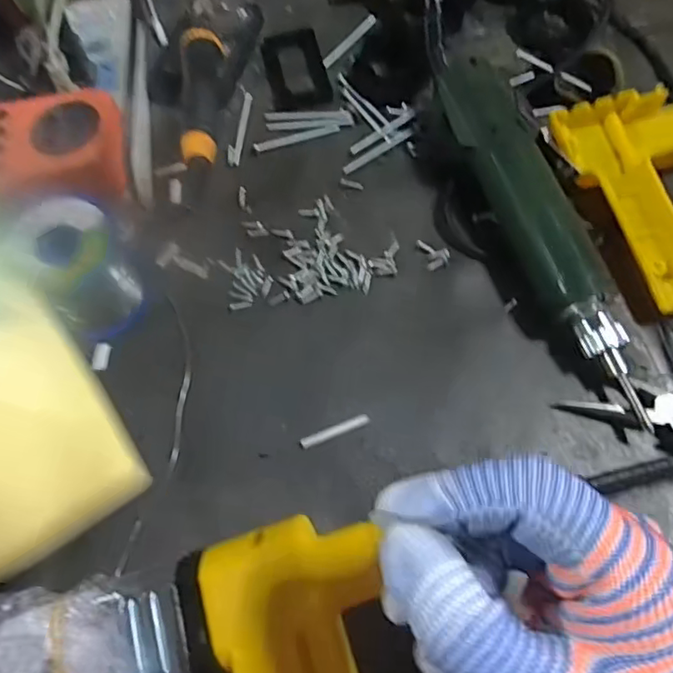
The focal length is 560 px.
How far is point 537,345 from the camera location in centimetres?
33.6

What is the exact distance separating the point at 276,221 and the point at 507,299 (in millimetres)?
160

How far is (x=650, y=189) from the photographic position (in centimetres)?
35.5

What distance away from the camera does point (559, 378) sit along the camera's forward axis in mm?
327

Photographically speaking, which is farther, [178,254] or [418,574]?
[178,254]

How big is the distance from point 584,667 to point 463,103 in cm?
32.3

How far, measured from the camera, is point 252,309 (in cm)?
35.6

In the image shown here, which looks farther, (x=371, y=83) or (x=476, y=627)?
(x=371, y=83)

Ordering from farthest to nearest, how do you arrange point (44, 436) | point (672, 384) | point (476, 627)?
1. point (672, 384)
2. point (44, 436)
3. point (476, 627)

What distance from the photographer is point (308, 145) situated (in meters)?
0.407

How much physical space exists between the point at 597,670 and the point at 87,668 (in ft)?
0.744

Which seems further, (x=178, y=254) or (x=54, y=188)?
(x=178, y=254)

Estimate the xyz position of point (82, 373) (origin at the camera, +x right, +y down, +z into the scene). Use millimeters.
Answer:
(-101, 15, 225)

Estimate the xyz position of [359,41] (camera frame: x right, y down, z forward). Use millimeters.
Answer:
(18, -231, 440)

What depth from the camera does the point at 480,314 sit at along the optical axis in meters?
0.346

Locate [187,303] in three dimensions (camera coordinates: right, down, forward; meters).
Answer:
(-0.095, -0.021, 0.359)

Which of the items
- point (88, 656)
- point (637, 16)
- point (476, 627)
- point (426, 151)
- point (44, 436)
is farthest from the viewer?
point (637, 16)

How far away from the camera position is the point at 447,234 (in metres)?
0.370

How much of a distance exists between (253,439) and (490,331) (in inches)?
6.08

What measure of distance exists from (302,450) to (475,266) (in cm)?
15.8

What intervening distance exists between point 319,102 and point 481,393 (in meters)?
0.249

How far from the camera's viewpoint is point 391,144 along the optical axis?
15.78 inches

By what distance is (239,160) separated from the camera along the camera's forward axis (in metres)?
0.405
